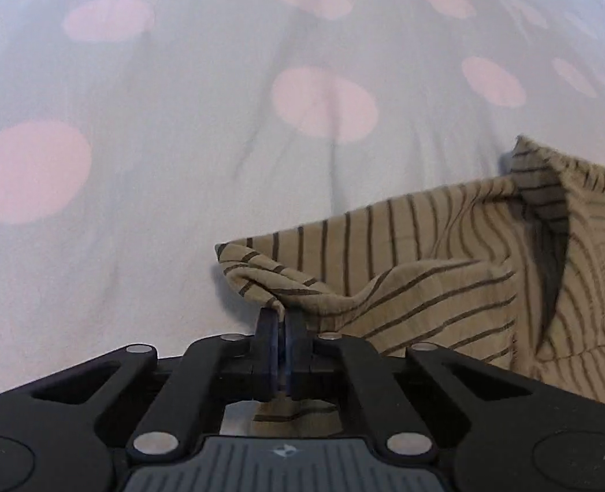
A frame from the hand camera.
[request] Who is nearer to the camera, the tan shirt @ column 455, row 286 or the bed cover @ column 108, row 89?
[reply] The tan shirt is closer.
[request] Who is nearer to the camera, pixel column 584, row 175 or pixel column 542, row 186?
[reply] Pixel column 542, row 186 is closer.
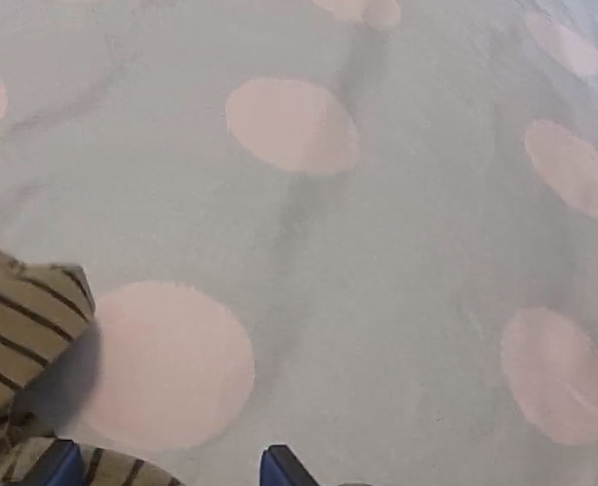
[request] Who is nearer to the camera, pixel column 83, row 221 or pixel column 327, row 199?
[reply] Pixel column 83, row 221 is closer.
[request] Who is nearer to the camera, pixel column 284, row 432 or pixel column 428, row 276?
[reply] Pixel column 284, row 432 is closer.
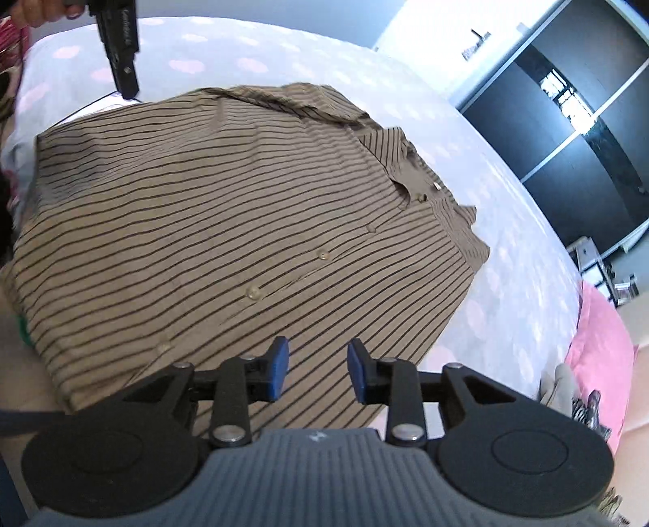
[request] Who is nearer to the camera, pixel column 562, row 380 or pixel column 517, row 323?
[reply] Pixel column 562, row 380 is closer.
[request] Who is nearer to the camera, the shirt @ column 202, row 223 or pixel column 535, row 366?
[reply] The shirt @ column 202, row 223 is closer.
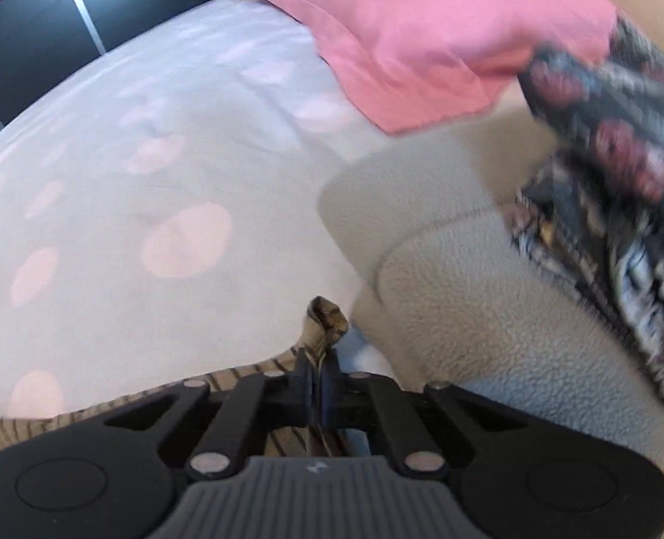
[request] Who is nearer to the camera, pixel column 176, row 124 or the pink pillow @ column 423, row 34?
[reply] The pink pillow @ column 423, row 34 is closer.
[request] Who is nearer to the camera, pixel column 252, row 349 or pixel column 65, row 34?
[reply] Pixel column 252, row 349 is closer.
